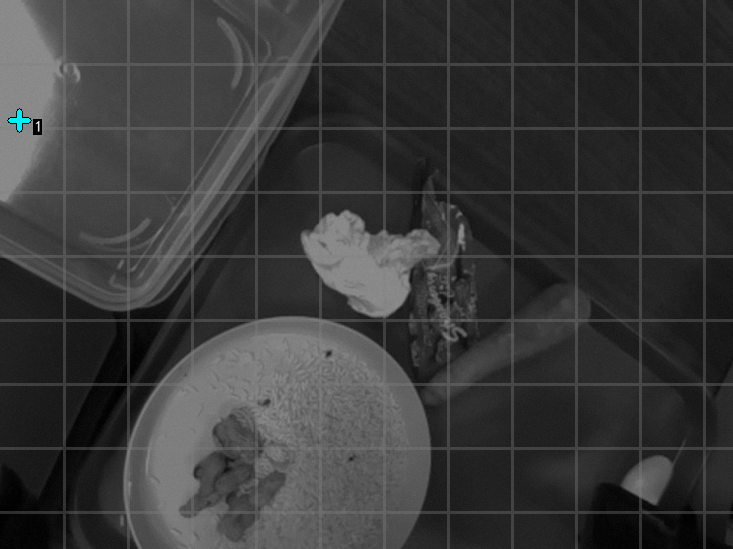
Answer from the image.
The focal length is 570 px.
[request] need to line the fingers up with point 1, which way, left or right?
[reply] left
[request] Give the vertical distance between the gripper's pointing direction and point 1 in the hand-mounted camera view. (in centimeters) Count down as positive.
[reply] -3.4
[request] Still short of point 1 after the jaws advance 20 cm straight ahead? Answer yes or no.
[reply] yes
